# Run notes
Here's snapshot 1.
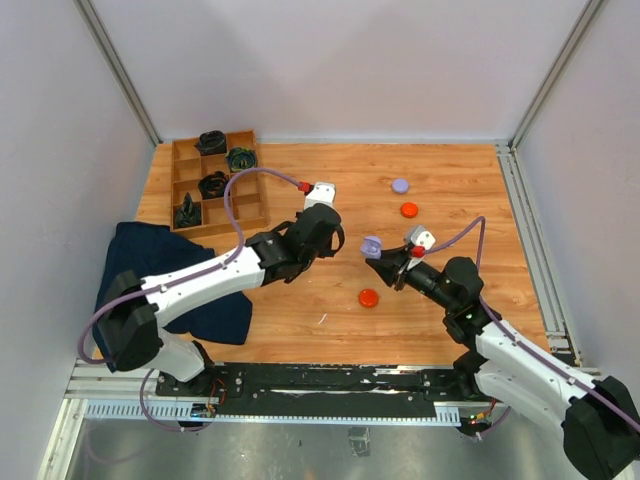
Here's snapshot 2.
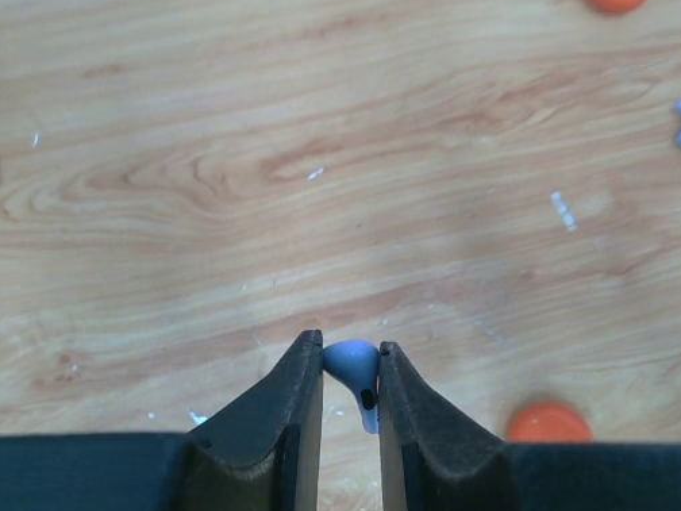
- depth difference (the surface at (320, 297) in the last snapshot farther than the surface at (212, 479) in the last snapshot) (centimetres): 27.0
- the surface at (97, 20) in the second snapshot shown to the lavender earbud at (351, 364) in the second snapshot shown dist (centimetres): 29.9
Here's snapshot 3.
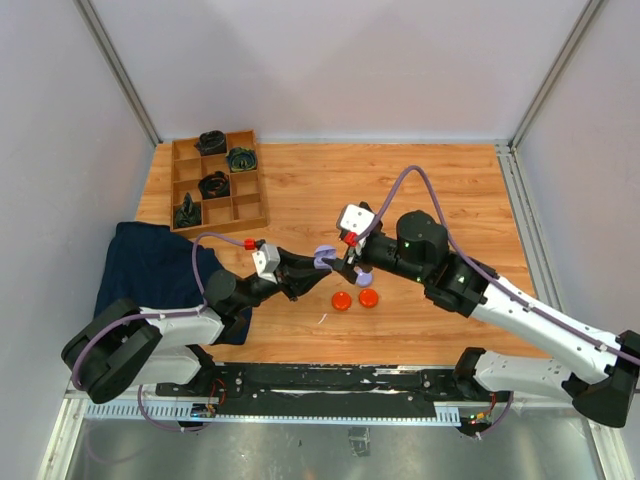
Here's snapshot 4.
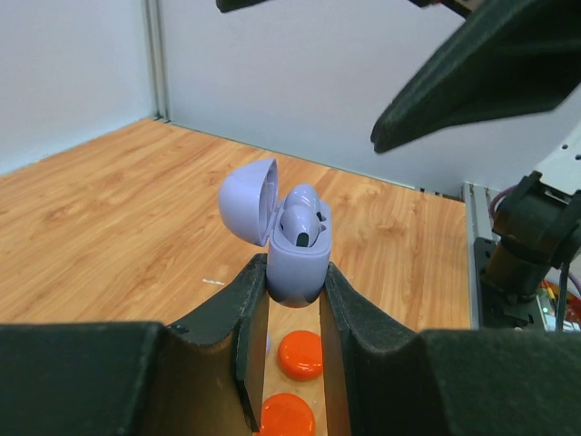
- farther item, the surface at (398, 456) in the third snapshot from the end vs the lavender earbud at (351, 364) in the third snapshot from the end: lavender earbud at (351, 364) in the third snapshot from the end
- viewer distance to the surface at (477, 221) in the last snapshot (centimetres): 60.6
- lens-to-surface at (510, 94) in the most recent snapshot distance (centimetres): 11.8
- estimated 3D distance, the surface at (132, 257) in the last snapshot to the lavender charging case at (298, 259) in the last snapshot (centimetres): 38.8
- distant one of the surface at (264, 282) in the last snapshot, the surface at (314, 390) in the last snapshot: surface at (314, 390) in the last snapshot
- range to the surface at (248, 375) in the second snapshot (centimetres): 30.3
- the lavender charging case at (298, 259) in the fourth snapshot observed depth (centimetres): 10.6
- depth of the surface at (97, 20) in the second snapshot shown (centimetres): 32.9
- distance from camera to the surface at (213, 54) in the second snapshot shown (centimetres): 33.1
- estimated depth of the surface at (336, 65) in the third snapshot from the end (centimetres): 33.4
